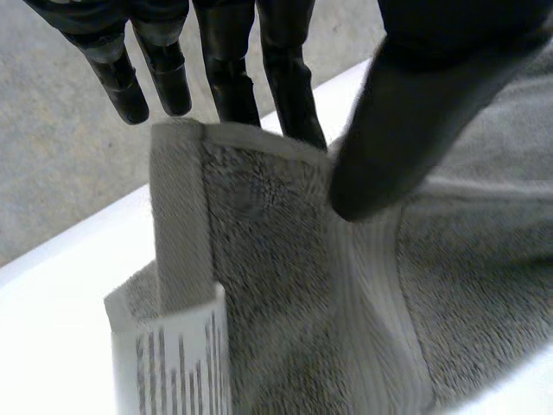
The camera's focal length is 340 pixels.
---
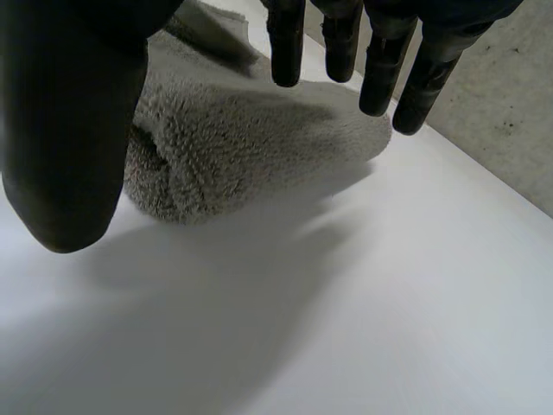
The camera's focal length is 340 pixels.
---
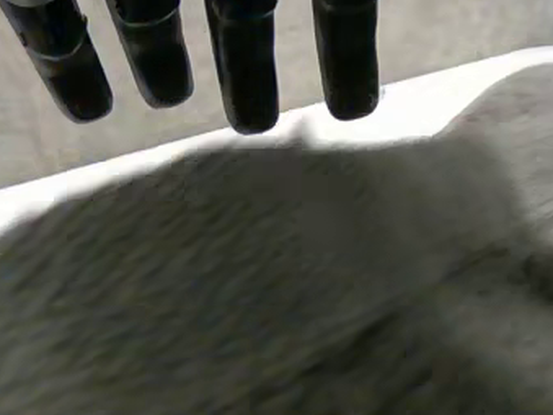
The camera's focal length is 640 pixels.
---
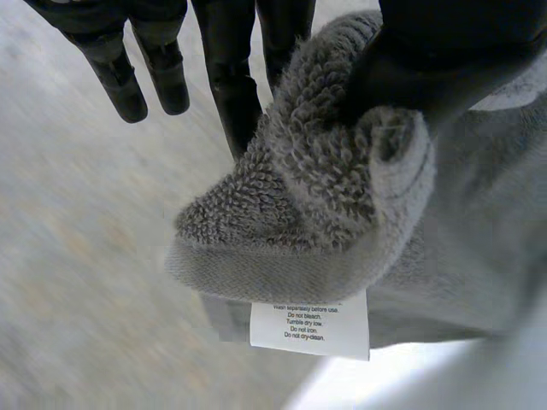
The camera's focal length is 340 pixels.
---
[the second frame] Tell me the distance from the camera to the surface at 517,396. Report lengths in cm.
about 24.8 centimeters
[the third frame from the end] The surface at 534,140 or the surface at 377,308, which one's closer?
the surface at 377,308
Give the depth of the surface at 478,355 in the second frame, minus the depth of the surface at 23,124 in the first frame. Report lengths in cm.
-32.4 centimeters
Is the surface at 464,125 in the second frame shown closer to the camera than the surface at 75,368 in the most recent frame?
nope
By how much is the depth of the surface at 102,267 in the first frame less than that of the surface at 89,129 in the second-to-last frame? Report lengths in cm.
19.3 centimeters
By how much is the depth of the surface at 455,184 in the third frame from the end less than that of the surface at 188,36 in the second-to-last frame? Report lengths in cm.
21.3 centimeters
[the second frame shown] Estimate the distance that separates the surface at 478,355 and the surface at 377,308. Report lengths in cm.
about 8.8 centimeters
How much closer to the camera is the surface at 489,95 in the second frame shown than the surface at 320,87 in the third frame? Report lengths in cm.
16.7 centimeters
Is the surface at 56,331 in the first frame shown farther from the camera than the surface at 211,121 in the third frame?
nope
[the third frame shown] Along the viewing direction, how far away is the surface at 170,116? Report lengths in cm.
about 66.9 centimeters
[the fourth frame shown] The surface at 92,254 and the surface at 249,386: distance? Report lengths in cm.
about 34.0 centimeters
